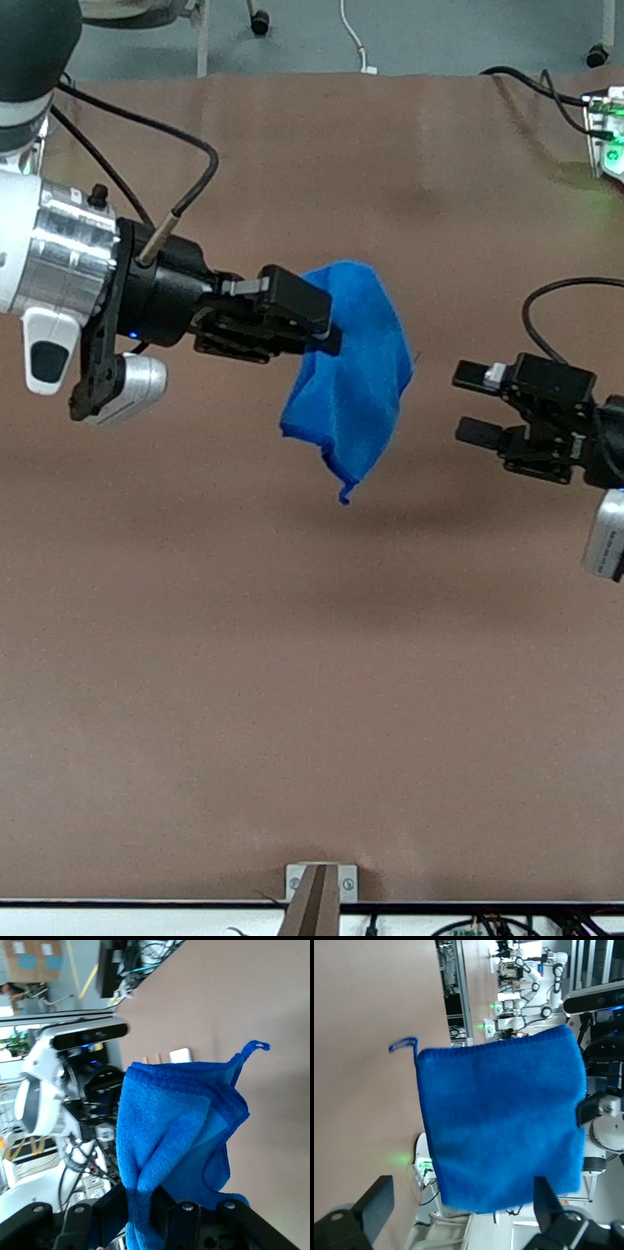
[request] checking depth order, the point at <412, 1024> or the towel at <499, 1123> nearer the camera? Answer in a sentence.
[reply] The nearer one is the towel at <499, 1123>.
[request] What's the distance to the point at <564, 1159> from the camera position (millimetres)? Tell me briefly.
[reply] Approximately 256 mm.
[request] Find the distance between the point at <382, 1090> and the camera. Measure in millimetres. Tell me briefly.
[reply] Roughly 789 mm.
